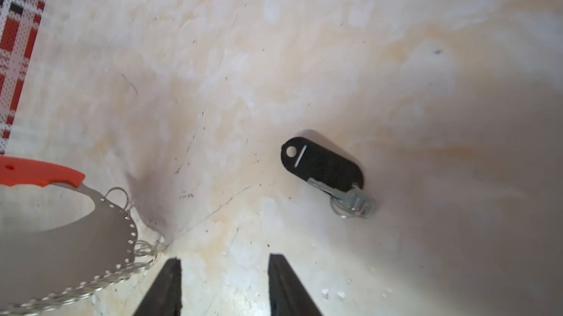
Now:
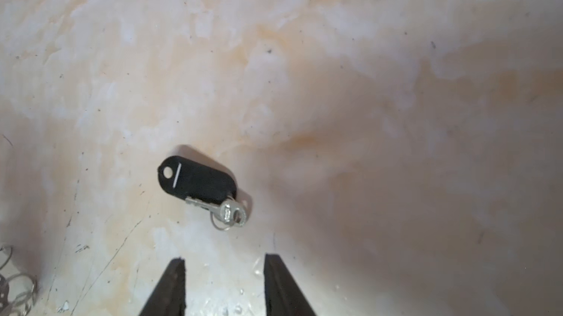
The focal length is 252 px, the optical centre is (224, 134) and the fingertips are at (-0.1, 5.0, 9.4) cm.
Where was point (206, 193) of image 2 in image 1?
[331, 179]
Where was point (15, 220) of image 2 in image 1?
[129, 156]
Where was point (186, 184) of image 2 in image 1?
[310, 166]
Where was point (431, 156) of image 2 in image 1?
out of view
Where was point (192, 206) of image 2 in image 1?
[311, 187]
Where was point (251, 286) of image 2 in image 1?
[361, 279]
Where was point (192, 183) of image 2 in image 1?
[316, 167]
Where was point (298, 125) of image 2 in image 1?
[459, 134]
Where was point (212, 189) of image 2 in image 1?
[338, 176]
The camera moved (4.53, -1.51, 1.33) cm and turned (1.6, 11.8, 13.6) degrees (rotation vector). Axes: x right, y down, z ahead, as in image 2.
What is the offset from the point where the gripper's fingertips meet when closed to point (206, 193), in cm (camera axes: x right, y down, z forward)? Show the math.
In image 1: (331, 179)
Lens distortion: small
Corrected for the turn = (331, 179) rotated by (-1.6, -11.8, -13.6) degrees = (282, 164)
Disparity in x = 282 − 206 = 76 px
Pixels from centre = 282 − 224 = 58 px
Depth = (focal length × move right − pixels from centre × move ahead) / disparity = (252 × 4.53 − 58 × 1.33) / 76 = (1141.56 − 77.14) / 76 = 1064.42 / 76 = 14.0 cm
Right of the camera ≈ -1.0 cm
Down from the camera ≈ 3.1 cm
Offset = (right, down, depth) − fingertips = (-1.0, 3.1, 14.0) − (-0.1, 5.0, 9.4) = (-0.9, -1.9, 4.6) cm
Would the fingertips close on that exact spot? no
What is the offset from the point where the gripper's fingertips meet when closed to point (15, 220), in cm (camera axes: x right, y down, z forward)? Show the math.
In image 1: (129, 156)
Lens distortion: small
Corrected for the turn = (129, 156) rotated by (-1.6, -11.8, -13.6) degrees = (74, 197)
Disparity in x = 74 − 15 = 59 px
Pixels from centre = 74 − 224 = -150 px
Depth = (focal length × move right − pixels from centre × move ahead) / disparity = (252 × 4.53 − (-150) × 1.33) / 59 = (1141.56 − (-199.5)) / 59 = 1341.06 / 59 = 22.7 cm
Right of the camera ≈ -18.8 cm
Down from the camera ≈ 7.3 cm
Offset = (right, down, depth) − fingertips = (-18.8, 7.3, 22.7) − (-0.1, 5.0, 9.4) = (-18.7, 2.3, 13.3) cm
Would the fingertips close on that exact spot? no
